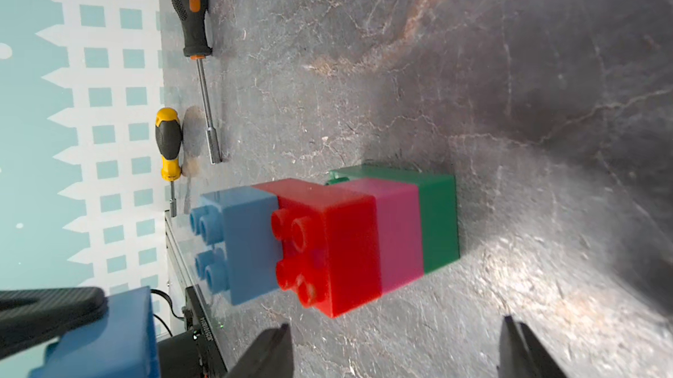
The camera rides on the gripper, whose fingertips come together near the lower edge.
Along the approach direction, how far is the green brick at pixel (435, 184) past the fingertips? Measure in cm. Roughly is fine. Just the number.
6
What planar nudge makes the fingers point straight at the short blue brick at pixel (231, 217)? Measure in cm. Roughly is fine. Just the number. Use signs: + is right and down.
-6, -1
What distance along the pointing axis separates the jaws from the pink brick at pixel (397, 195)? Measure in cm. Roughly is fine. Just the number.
5
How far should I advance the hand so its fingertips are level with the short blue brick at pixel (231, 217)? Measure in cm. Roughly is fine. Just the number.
4
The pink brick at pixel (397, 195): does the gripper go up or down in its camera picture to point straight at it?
up
